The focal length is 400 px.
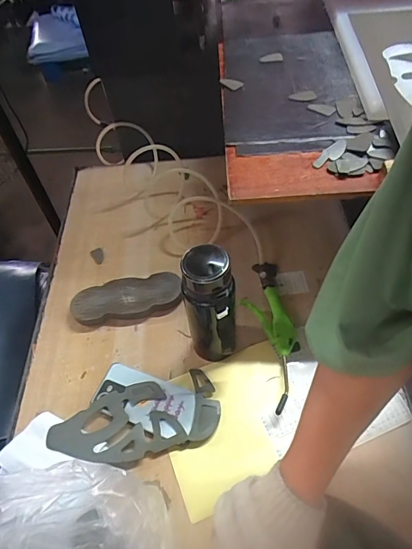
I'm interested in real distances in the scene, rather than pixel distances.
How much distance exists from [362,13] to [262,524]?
0.87m

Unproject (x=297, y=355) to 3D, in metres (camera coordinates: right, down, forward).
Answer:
(0.152, 0.136, 0.665)

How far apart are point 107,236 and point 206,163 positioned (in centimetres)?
31.9

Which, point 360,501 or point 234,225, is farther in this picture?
point 234,225

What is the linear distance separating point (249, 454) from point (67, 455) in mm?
261

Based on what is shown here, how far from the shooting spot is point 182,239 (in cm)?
83.5

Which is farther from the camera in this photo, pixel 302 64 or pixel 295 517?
pixel 302 64

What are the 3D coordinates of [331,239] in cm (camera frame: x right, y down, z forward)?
(26.2, -7.4, 83.5)

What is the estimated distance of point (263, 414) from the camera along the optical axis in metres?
0.61

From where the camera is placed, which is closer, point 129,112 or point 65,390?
point 65,390

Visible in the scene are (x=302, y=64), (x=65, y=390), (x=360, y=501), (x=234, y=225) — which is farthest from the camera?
(x=234, y=225)

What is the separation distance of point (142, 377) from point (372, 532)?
37.3 centimetres

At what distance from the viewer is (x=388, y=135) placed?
0.57 m

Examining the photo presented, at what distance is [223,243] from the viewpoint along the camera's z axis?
0.81 meters

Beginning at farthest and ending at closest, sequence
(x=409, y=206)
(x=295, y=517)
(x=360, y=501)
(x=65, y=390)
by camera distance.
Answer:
1. (x=65, y=390)
2. (x=360, y=501)
3. (x=295, y=517)
4. (x=409, y=206)

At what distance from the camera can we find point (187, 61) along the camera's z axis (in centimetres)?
84.4

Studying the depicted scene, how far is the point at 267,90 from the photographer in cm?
67.8

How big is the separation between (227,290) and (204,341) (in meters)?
0.18

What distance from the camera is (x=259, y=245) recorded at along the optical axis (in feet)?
2.65

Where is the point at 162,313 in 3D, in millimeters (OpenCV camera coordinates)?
(-79, 70, 727)

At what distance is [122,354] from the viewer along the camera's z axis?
689mm

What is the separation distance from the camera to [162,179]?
0.95 metres

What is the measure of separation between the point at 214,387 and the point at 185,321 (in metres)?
0.14
